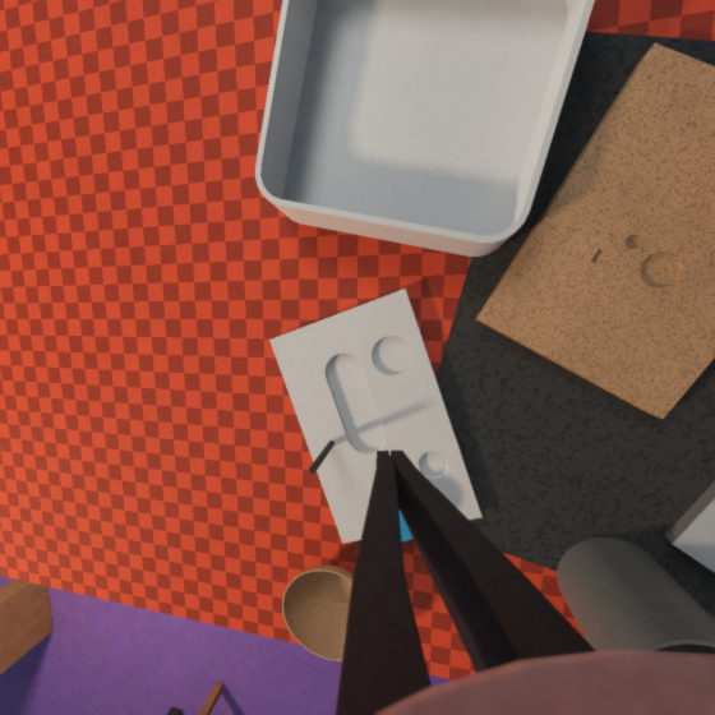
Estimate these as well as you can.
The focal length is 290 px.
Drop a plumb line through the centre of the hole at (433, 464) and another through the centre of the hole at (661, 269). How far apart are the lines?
~8.8 inches.

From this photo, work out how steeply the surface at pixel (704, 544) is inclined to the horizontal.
~28 degrees.

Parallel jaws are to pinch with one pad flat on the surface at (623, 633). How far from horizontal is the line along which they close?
~0 degrees.

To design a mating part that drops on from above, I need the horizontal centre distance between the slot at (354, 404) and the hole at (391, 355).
~2.2 inches.

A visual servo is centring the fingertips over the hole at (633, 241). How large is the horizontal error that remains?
~8.1 inches.

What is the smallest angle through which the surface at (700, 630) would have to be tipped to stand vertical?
~0 degrees.

